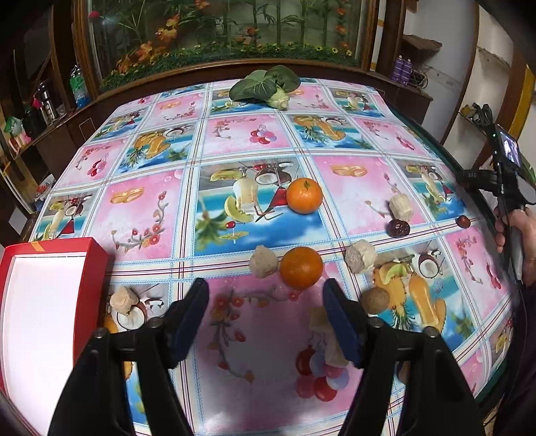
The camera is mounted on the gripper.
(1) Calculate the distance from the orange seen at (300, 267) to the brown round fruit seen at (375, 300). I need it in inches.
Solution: 2.5 in
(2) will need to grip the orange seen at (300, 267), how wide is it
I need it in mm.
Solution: 33 mm
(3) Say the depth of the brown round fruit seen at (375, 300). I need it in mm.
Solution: 134 mm
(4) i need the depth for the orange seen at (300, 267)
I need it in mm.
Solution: 143 mm
